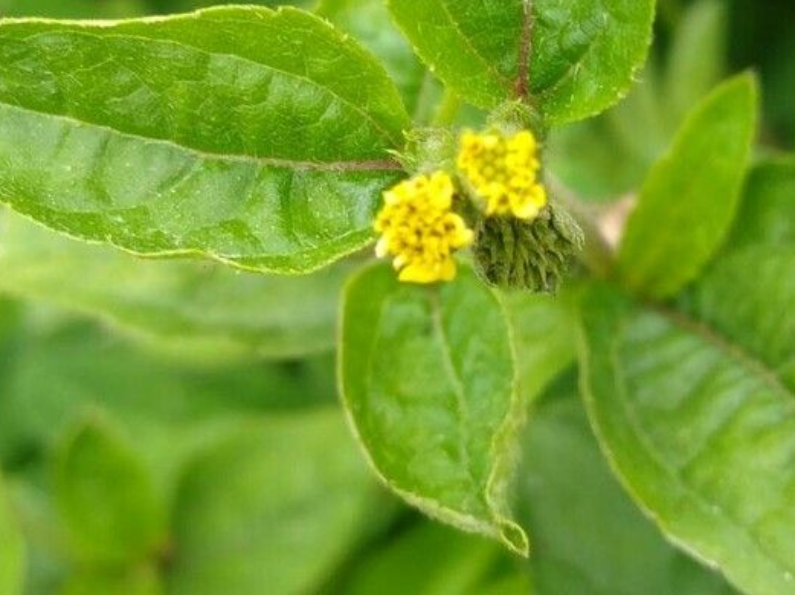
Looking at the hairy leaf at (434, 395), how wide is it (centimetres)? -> 1.4cm
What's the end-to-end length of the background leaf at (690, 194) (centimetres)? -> 2.3cm
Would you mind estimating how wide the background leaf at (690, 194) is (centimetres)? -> 0.9cm
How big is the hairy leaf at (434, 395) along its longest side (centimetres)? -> 2.7cm
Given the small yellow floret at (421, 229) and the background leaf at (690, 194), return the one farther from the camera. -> the background leaf
